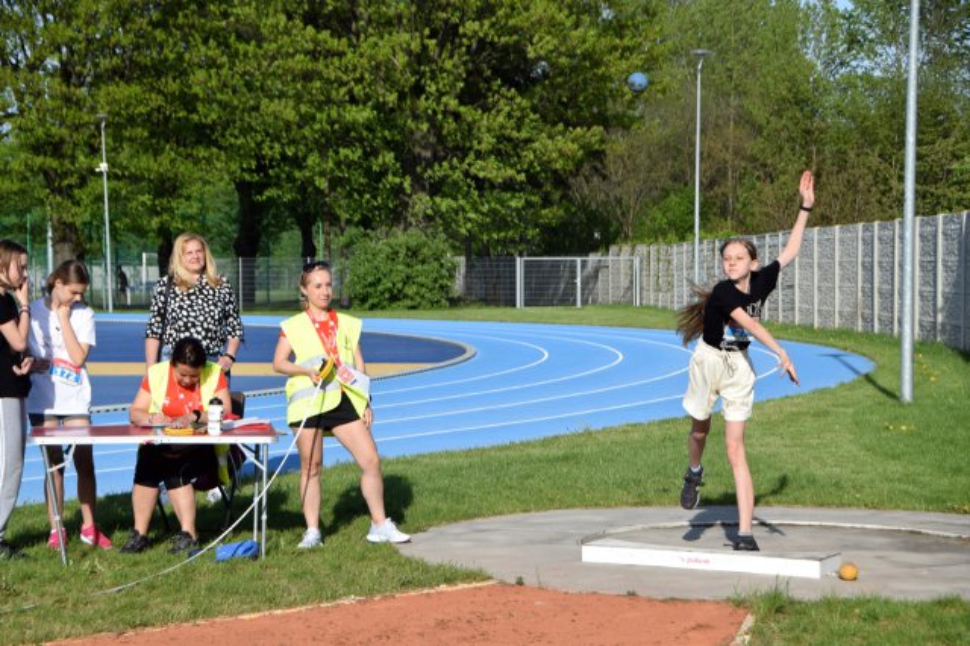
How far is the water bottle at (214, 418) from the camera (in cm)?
871.9
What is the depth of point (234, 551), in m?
8.703
